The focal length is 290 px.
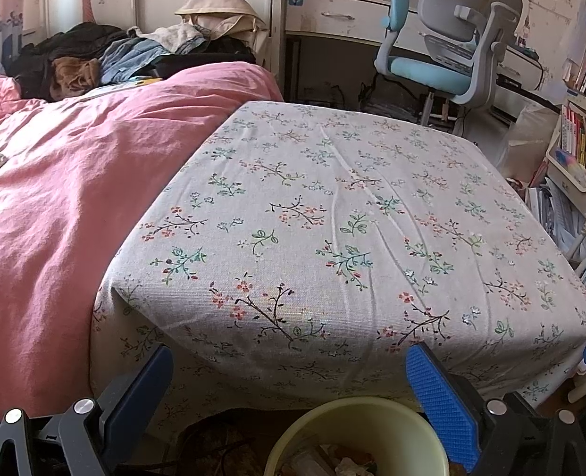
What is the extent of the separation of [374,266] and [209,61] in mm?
848

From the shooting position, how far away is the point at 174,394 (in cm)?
27.6

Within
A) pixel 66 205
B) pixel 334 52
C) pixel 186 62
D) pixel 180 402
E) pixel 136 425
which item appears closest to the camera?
pixel 136 425

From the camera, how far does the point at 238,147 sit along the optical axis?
0.377 m

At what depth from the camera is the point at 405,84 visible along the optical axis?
1.462 meters

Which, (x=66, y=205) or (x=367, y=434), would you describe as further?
(x=367, y=434)

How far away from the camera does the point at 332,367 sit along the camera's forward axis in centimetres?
21.6

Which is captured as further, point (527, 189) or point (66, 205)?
point (527, 189)

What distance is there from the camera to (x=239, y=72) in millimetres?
640

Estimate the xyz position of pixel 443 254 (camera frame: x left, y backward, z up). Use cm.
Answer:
(-14.0, -24.5, -1.2)

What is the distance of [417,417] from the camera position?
276 millimetres

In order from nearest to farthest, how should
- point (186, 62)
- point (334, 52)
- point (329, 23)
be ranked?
point (186, 62)
point (329, 23)
point (334, 52)

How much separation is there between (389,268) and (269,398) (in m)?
0.211

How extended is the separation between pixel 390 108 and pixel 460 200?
4.283 feet

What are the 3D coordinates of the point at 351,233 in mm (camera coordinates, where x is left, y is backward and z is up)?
(-52, -256, 5)

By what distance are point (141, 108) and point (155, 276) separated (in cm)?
34.7

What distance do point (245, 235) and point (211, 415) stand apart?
0.314m

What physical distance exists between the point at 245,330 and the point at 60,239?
0.630 feet

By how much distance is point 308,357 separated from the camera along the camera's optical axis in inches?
8.10

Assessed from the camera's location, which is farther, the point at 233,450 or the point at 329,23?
the point at 329,23

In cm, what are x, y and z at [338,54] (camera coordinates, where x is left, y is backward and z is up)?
(-25.9, -141.9, 105.7)

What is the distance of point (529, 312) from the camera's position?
0.626 ft

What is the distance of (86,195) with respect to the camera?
0.236 metres
